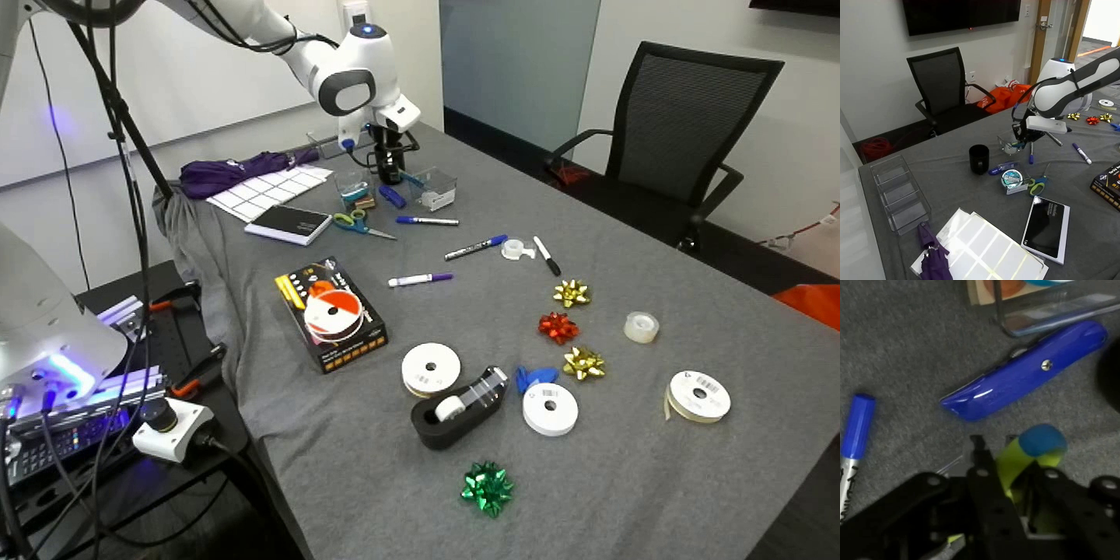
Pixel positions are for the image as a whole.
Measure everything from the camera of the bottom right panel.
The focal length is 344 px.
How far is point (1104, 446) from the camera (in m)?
0.324
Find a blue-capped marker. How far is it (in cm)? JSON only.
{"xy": [858, 428], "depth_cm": 23.7}
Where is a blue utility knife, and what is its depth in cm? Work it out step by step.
Pixel: (1027, 373)
Edge pixels: (955, 414), (1102, 326)
Span in the image = sqrt((1102 - 955)^2 + (414 - 326)^2) = 171 px
Actual span ≈ 13.0 cm
Distance = focal length * actual span / span in the image = 344 * 13.0 / 171 = 26.2 cm
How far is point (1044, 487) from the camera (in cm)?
11.9
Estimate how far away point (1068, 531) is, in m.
0.096
